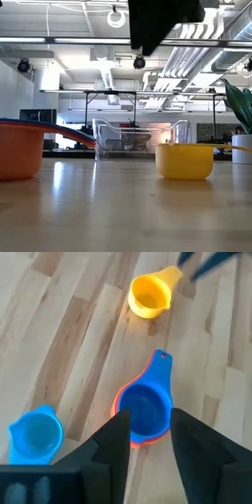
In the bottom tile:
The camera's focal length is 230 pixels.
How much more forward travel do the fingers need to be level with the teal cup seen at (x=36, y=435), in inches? Around 6.5 in to go.
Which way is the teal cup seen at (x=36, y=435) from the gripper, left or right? Pretty sure it's left.
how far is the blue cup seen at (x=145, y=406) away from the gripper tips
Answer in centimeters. roughly 21.2 cm
